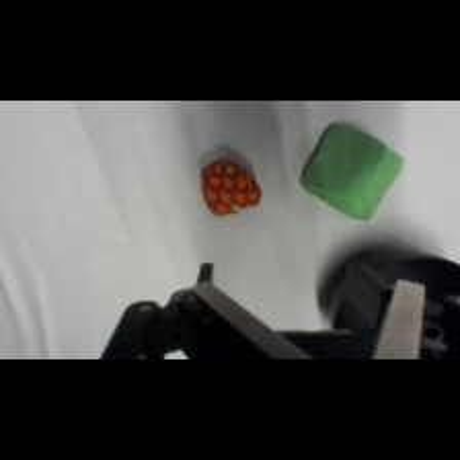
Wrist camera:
Would pushing the red ball to the right, as seen from the camera, move it toward the green block at (x=352, y=171)?
yes
Want the green block at (x=352, y=171) closer to the image centre? Push it from which side, left or right?
right
